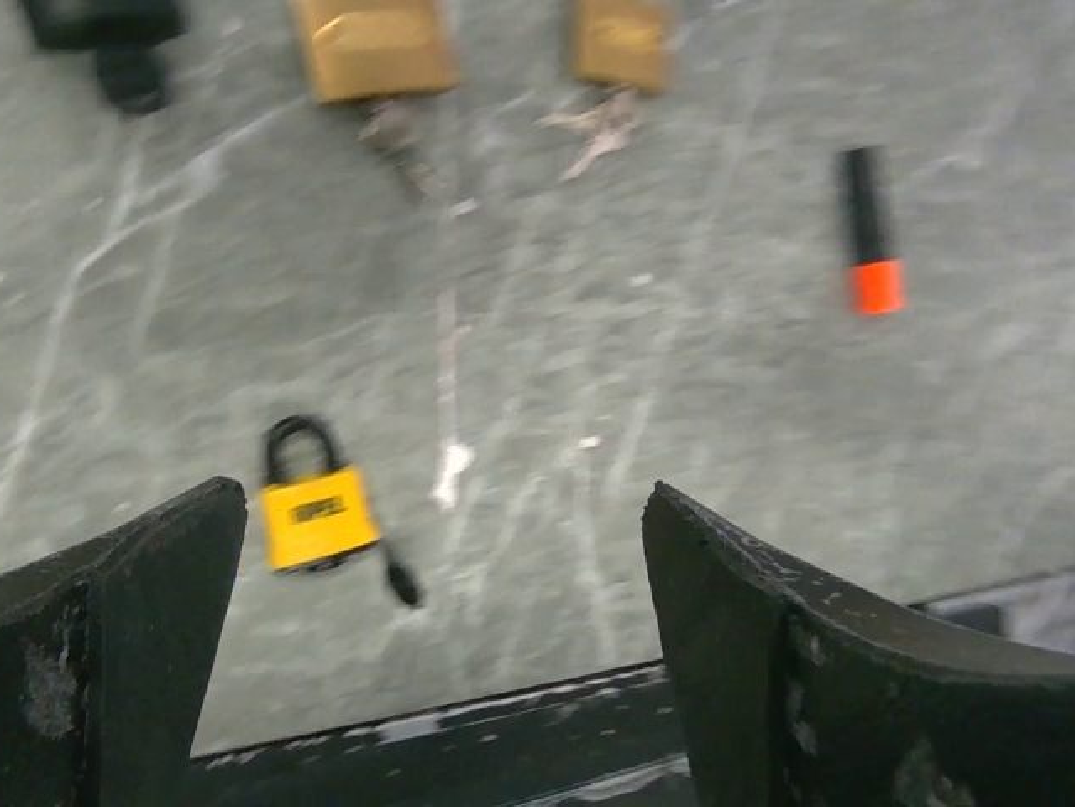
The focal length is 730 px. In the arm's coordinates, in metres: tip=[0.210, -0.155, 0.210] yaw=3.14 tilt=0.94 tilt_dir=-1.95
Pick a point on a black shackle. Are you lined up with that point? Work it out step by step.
Black shackle: pixel (303, 424)
Spot straight below the gripper: (266, 430)
Offset right in the image ≈ 0.016 m
Offset up in the image ≈ 0.002 m
Image right, in the arm's axes = (cos(yaw), sin(yaw)) = (cos(3.14), sin(3.14)) = (-1.000, 0.002)
Image up, in the arm's axes = (-sin(yaw), cos(yaw)) = (-0.002, -1.000)
Move = offset right × image right + offset up × image up = 0.016 × (-1.000, 0.002) + 0.002 × (-0.002, -1.000) = (-0.016, -0.002) m
Goal = tip + move = (0.210, -0.155) + (-0.016, -0.002) = (0.194, -0.157) m
Distance to move = √((-0.016)² + (-0.002)²) = 0.016 m
Lined up (within 0.02 m)? 0.016 < 0.02, so yes
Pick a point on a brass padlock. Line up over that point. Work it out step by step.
Brass padlock: pixel (377, 49)
Spot straight below the gripper: (266, 430)
Offset right in the image ≈ 0.045 m
Offset up in the image ≈ 0.168 m
Image right, in the arm's axes = (cos(yaw), sin(yaw)) = (cos(3.14), sin(3.14)) = (-1.000, 0.002)
Image up, in the arm's axes = (-sin(yaw), cos(yaw)) = (-0.002, -1.000)
Move = offset right × image right + offset up × image up = 0.045 × (-1.000, 0.002) + 0.168 × (-0.002, -1.000) = (-0.045, -0.168) m
Goal = tip + move = (0.210, -0.155) + (-0.045, -0.168) = (0.165, -0.323) m
Distance to move = √((-0.045)² + (-0.168)²) = 0.174 m
Lined up to begin with (within 0.02 m)? 0.174 ≥ 0.02, so no
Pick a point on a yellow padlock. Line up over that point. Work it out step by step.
Yellow padlock: pixel (323, 530)
Spot straight below the gripper: (266, 430)
Offset right in the image ≈ 0.021 m
Offset up in the image ≈ -0.043 m
Image right, in the arm's axes = (cos(yaw), sin(yaw)) = (cos(3.14), sin(3.14)) = (-1.000, 0.002)
Image up, in the arm's axes = (-sin(yaw), cos(yaw)) = (-0.002, -1.000)
Move = offset right × image right + offset up × image up = 0.021 × (-1.000, 0.002) + (-0.043) × (-0.002, -1.000) = (-0.021, 0.043) m
Goal = tip + move = (0.210, -0.155) + (-0.021, 0.043) = (0.189, -0.112) m
Distance to move = √((-0.021)² + 0.043²) = 0.048 m
Lined up to begin with (within 0.02 m)? 0.048 ≥ 0.02, so no
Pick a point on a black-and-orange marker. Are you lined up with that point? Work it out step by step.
Black-and-orange marker: pixel (875, 273)
Spot straight below the gripper: (266, 430)
Offset right in the image ≈ 0.380 m
Offset up in the image ≈ 0.094 m
Image right, in the arm's axes = (cos(yaw), sin(yaw)) = (cos(3.14), sin(3.14)) = (-1.000, 0.002)
Image up, in the arm's axes = (-sin(yaw), cos(yaw)) = (-0.002, -1.000)
Move = offset right × image right + offset up × image up = 0.380 × (-1.000, 0.002) + 0.094 × (-0.002, -1.000) = (-0.380, -0.093) m
Goal = tip + move = (0.210, -0.155) + (-0.380, -0.093) = (-0.170, -0.248) m
Distance to move = √((-0.380)² + (-0.093)²) = 0.391 m
Lined up (within 0.02 m)? 0.391 ≥ 0.02, so no
